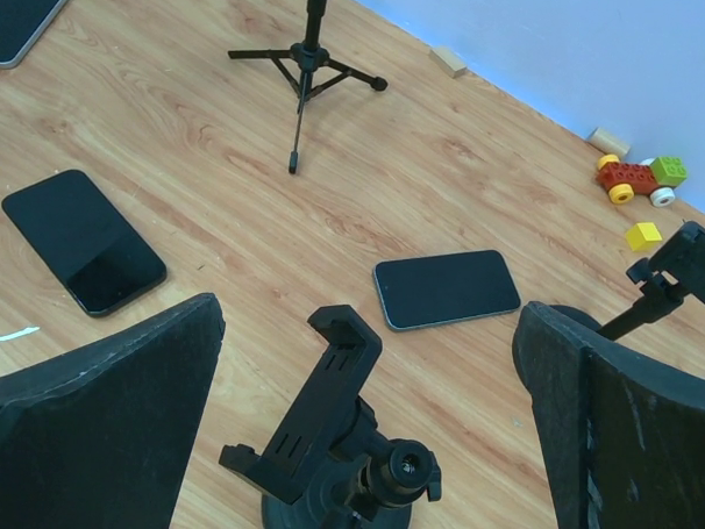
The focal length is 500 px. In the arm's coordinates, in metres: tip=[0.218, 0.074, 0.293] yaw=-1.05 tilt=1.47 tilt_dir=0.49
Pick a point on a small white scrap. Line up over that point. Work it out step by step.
Small white scrap: pixel (28, 330)
Going straight down, the gripper lands at: (331, 376)
Offset right in the image ~ -0.207 m
Offset up in the image ~ 0.089 m
Image right, in the arm's axes = (cos(yaw), sin(yaw)) = (cos(-1.05), sin(-1.05)) = (0.498, -0.867)
Image up, in the arm's axes = (-sin(yaw), cos(yaw)) = (0.867, 0.498)
Move = offset right * image right + offset up * image up = -0.207 * (0.498, -0.867) + 0.089 * (0.867, 0.498) = (-0.026, 0.224) m
Target = tip + move = (0.218, 0.074) + (-0.026, 0.224) = (0.192, 0.298) m
Distance to move = sqrt((-0.026)**2 + 0.224**2) = 0.226 m
Lined up already (within 0.02 m)? 0.226 >= 0.02, so no
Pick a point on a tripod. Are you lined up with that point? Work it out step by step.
Tripod: pixel (301, 49)
Going straight down, the gripper lands at: (331, 376)
Offset right in the image ~ -0.036 m
Offset up in the image ~ 0.394 m
Image right, in the arm's axes = (cos(yaw), sin(yaw)) = (cos(-1.05), sin(-1.05)) = (0.498, -0.867)
Image up, in the arm's axes = (-sin(yaw), cos(yaw)) = (0.867, 0.498)
Move = offset right * image right + offset up * image up = -0.036 * (0.498, -0.867) + 0.394 * (0.867, 0.498) = (0.324, 0.227) m
Target = tip + move = (0.218, 0.074) + (0.324, 0.227) = (0.542, 0.301) m
Distance to move = sqrt(0.324**2 + 0.227**2) = 0.396 m
Lined up (within 0.02 m)? 0.396 >= 0.02, so no
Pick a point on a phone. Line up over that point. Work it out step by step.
Phone: pixel (100, 258)
Going straight down, the gripper lands at: (331, 376)
Offset right in the image ~ -0.173 m
Offset up in the image ~ 0.156 m
Image right, in the arm's axes = (cos(yaw), sin(yaw)) = (cos(-1.05), sin(-1.05)) = (0.498, -0.867)
Image up, in the arm's axes = (-sin(yaw), cos(yaw)) = (0.867, 0.498)
Move = offset right * image right + offset up * image up = -0.173 * (0.498, -0.867) + 0.156 * (0.867, 0.498) = (0.049, 0.228) m
Target = tip + move = (0.218, 0.074) + (0.049, 0.228) = (0.267, 0.302) m
Distance to move = sqrt(0.049**2 + 0.228**2) = 0.233 m
Lined up already (within 0.02 m)? 0.233 >= 0.02, so no
